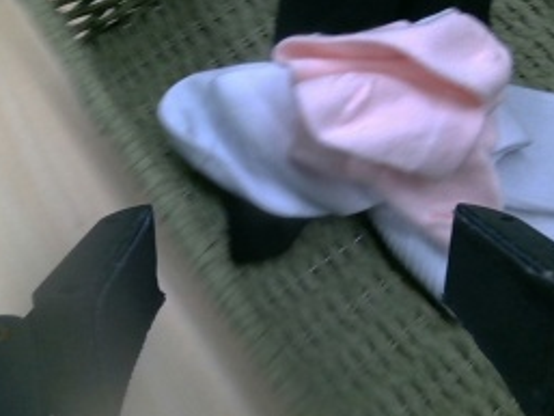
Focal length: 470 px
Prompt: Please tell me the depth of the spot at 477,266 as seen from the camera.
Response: 3.6 inches

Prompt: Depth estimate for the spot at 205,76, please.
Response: 9.1 inches

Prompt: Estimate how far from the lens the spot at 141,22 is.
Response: 10.9 inches

